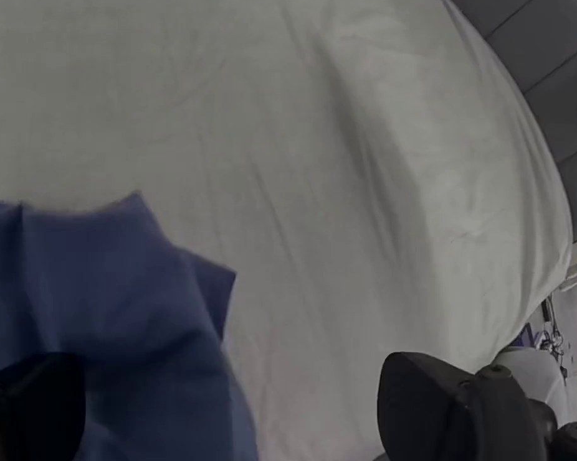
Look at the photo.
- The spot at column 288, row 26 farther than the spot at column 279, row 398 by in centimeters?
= 12.8
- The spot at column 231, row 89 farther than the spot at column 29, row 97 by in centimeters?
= 9.4
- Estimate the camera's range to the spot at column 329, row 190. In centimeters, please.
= 28.0
